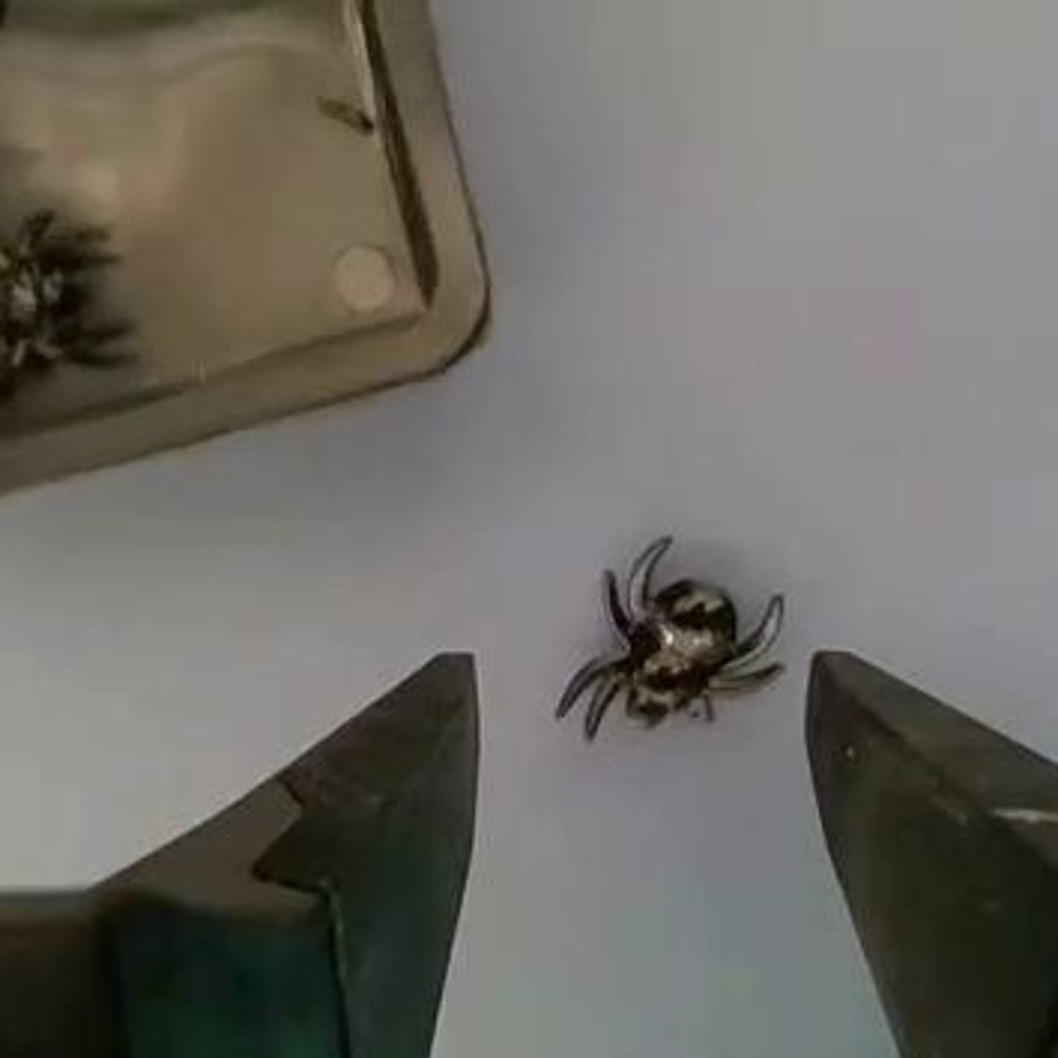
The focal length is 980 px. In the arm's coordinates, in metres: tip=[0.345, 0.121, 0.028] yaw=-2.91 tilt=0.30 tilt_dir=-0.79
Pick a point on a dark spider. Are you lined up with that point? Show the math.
Dark spider: at (673, 641)
Where the gripper would land: (668, 645)
Error right in the picture ~ 0.001 m
Error up in the picture ~ 0.001 m
Picture right, in the arm's axes = (cos(yaw), sin(yaw)) = (cos(-2.91), sin(-2.91)) = (-0.973, -0.230)
Picture up, in the arm's axes = (-sin(yaw), cos(yaw)) = (0.230, -0.973)
Move = error right * picture right + error up * picture up = 0.001 * (-0.973, -0.230) + 0.001 * (0.230, -0.973) = (-0.001, -0.001) m
Goal = tip + move = (0.345, 0.121) + (-0.001, -0.001) = (0.344, 0.120) m
Distance to move = sqrt((-0.001)**2 + (-0.001)**2) = 0.001 m
Lined up (within 0.02 m)? 0.001 < 0.02, so yes
